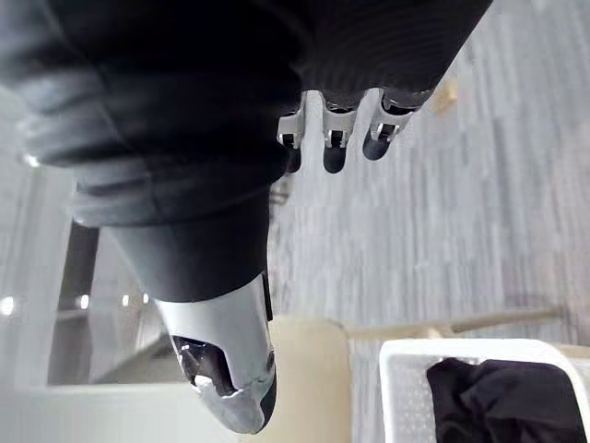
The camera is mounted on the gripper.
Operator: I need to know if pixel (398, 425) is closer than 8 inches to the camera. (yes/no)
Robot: no
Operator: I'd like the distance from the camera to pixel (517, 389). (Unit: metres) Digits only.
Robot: 0.284
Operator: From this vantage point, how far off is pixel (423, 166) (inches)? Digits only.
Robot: 44.8
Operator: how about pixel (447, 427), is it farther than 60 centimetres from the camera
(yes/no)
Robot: no
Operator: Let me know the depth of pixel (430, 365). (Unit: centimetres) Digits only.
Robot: 40.0
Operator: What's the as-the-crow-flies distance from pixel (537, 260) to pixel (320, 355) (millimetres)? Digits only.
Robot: 633
